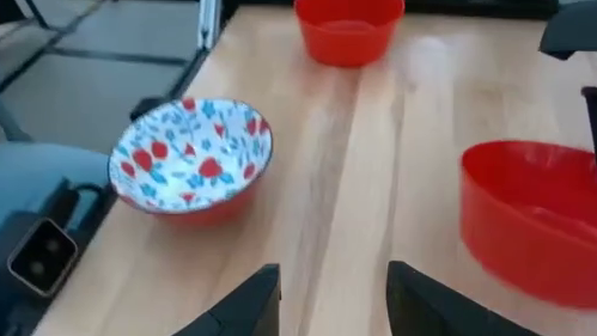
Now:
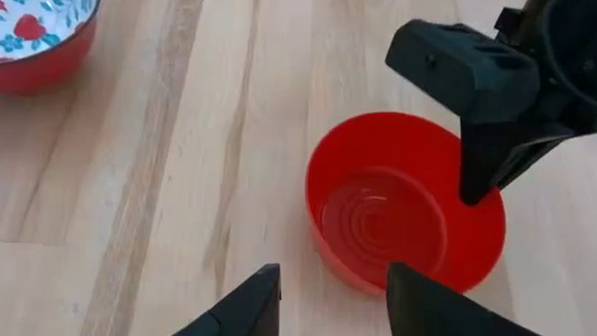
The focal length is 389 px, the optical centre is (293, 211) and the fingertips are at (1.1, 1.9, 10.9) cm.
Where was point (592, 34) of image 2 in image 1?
out of view
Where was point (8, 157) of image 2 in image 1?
[187, 277]
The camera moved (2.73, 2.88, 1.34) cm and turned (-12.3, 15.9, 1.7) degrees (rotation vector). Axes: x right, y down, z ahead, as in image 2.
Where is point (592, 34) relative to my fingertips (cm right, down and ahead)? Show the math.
Match in image 1: out of view, so can't triangulate
Depth ≈ 15.5 cm
Right of the camera ≈ 12.1 cm
Down from the camera ≈ -7.2 cm
From the fingertips = (right, down, depth) − fingertips = (12.1, -7.2, 15.5) − (1.1, 1.9, 10.9) = (11.0, -9.1, 4.6) cm
If I closed now, would that point be between the fingertips? no
